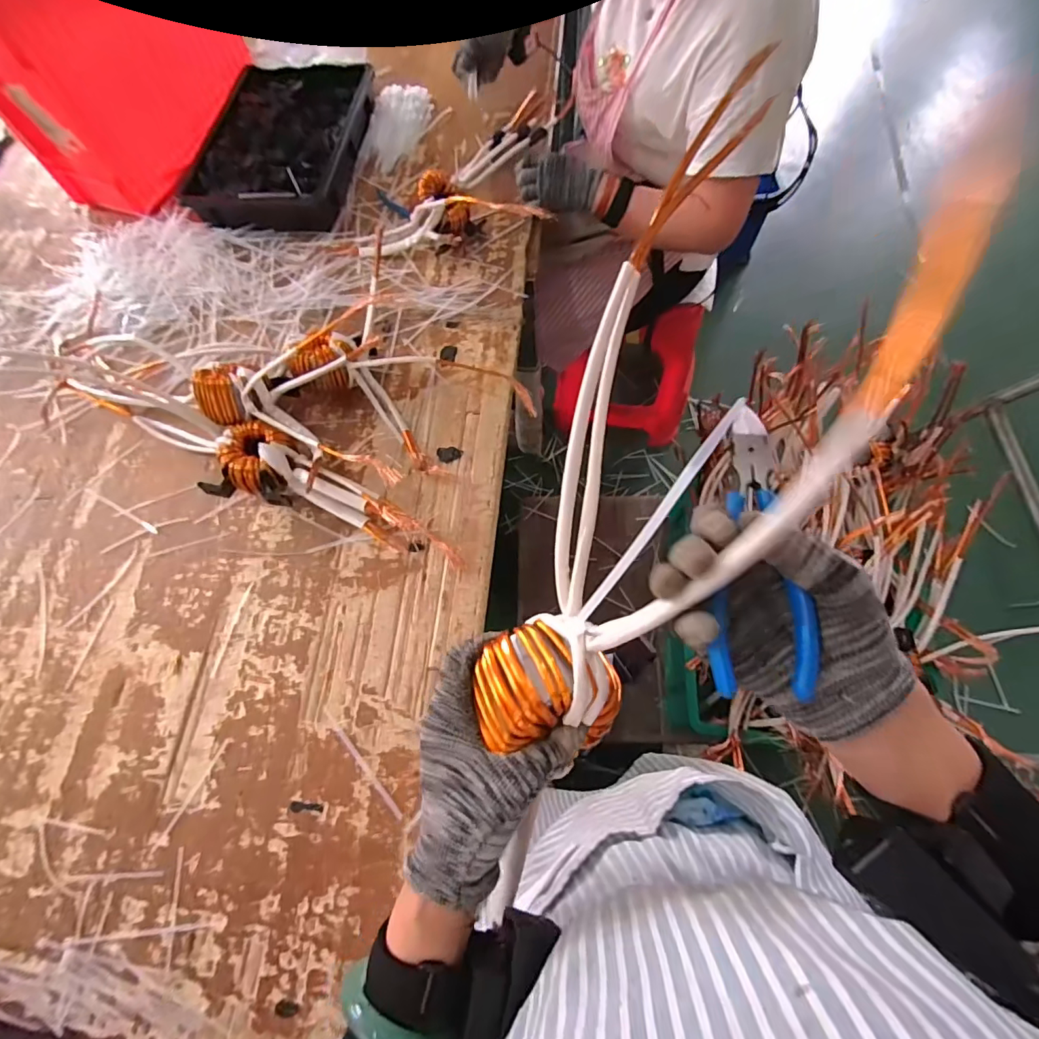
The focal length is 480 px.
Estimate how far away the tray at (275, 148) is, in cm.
83.0
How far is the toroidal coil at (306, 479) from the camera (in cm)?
56.8
